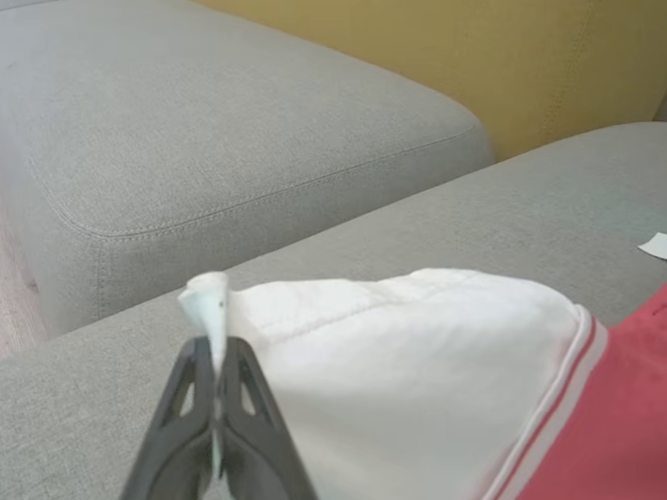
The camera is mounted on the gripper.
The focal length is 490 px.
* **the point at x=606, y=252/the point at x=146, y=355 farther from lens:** the point at x=606, y=252
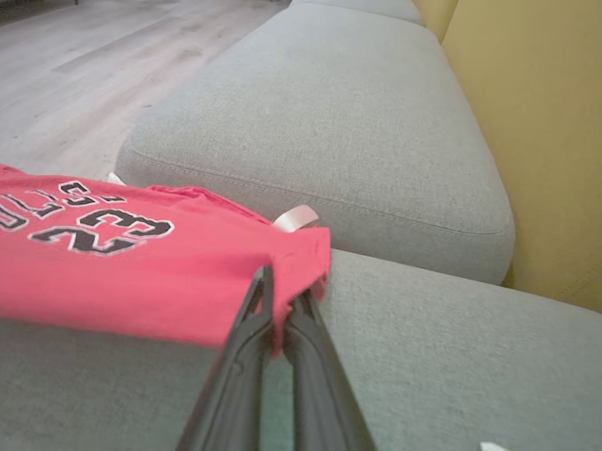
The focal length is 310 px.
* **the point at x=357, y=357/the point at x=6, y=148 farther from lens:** the point at x=6, y=148
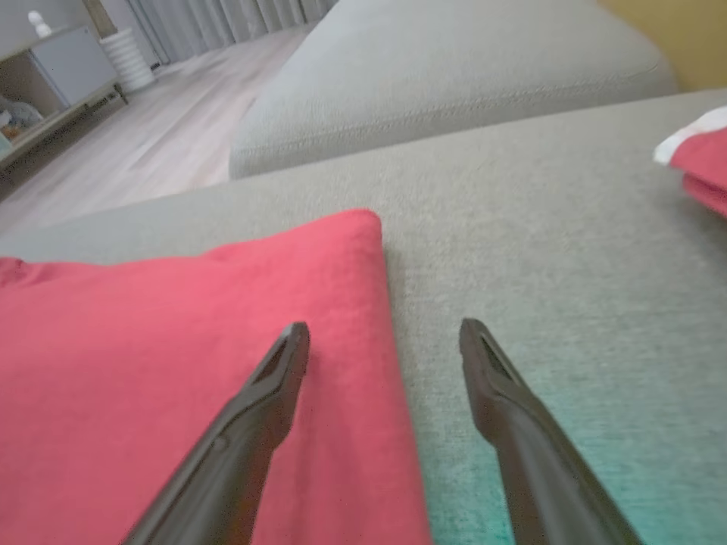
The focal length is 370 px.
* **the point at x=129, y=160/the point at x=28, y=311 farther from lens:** the point at x=129, y=160
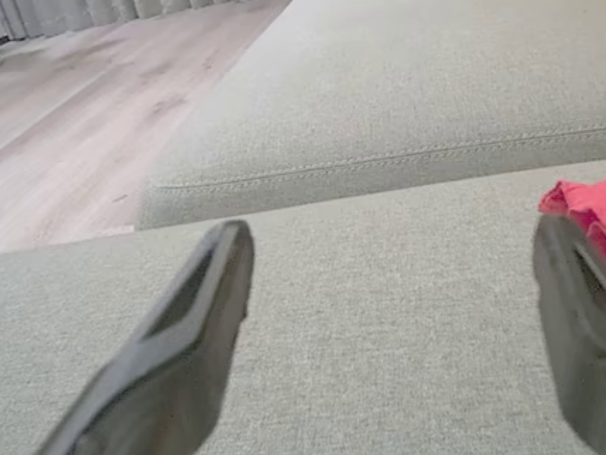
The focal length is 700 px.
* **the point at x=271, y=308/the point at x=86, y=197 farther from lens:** the point at x=86, y=197
